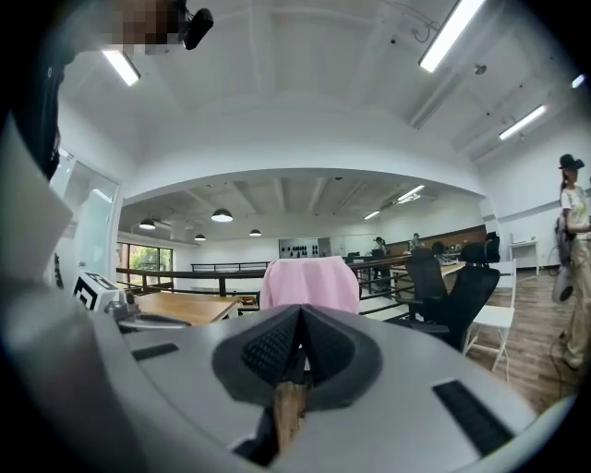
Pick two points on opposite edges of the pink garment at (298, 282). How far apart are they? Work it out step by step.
Real span ≈ 40.7 cm
Edge pixels: (262, 281), (358, 285)
Span in pixels = √((358 - 262)² + (285 - 281)²) = 96 px
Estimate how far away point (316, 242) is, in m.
6.68
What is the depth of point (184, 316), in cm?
68.4
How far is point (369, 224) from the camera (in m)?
6.47
